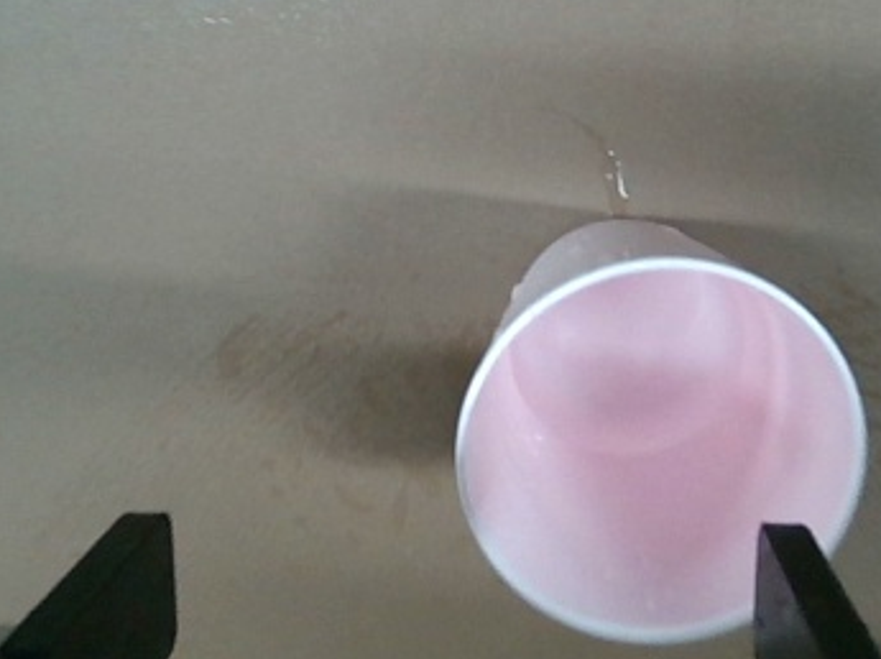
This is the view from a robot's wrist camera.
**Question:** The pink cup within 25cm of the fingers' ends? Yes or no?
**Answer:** Yes.

